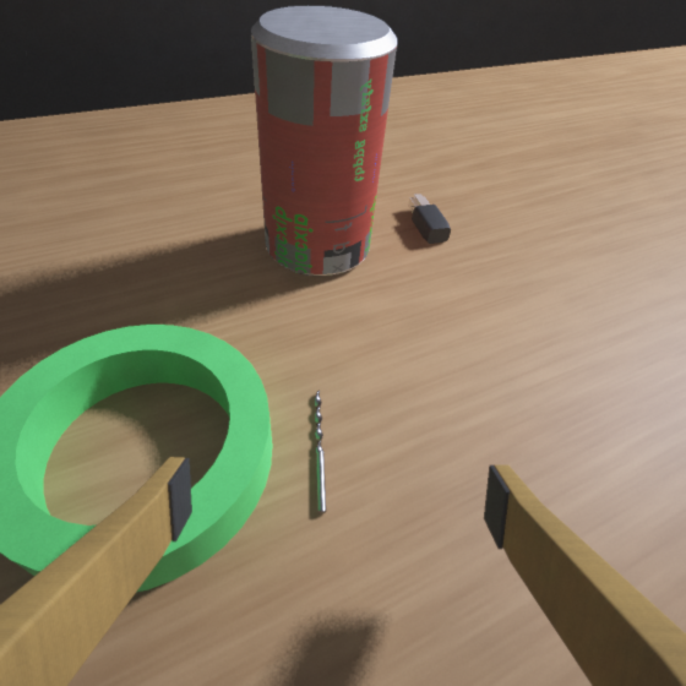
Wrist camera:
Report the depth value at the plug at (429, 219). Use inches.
roughly 12.0 in
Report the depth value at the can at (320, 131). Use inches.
roughly 8.3 in
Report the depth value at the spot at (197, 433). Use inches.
roughly 8.0 in
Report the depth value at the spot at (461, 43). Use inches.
roughly 25.9 in
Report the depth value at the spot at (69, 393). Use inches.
roughly 7.7 in
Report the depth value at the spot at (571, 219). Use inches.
roughly 13.4 in
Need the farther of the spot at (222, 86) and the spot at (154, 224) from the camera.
the spot at (222, 86)
